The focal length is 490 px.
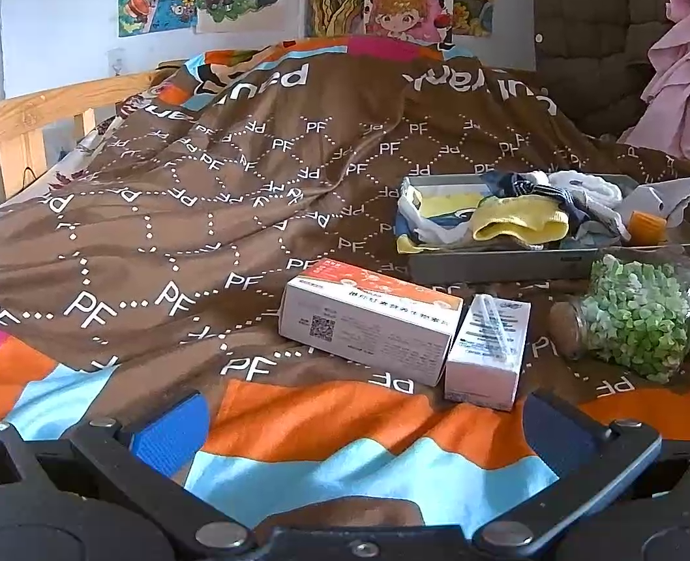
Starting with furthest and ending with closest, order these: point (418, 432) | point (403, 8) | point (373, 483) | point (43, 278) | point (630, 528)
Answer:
point (403, 8) → point (43, 278) → point (418, 432) → point (373, 483) → point (630, 528)

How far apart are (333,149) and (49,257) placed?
0.50 m

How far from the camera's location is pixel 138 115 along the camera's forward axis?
824 mm

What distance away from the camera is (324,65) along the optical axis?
877mm

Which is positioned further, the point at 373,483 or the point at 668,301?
the point at 668,301

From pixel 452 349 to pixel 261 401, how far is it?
142 millimetres

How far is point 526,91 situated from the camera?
0.82 metres

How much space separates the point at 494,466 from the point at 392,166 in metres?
0.56

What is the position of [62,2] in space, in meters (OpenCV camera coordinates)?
(-0.883, -0.851, 1.142)

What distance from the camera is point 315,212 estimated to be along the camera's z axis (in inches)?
23.69

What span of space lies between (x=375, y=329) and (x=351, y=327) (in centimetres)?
1.8

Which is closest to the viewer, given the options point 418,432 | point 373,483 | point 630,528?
point 630,528

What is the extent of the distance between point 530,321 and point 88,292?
369mm

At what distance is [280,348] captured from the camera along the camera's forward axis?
35.5cm

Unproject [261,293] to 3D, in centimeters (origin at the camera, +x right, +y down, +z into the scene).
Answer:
(-7.5, 1.2, 43.6)

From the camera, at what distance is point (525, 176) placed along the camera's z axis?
0.53 m

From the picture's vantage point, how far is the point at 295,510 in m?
0.21

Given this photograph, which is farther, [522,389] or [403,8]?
[403,8]

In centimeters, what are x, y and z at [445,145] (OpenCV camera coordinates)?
(16.2, -22.0, 76.3)

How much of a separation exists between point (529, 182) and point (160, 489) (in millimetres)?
528

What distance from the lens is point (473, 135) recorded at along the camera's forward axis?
0.76m

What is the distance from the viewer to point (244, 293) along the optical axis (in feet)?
1.42
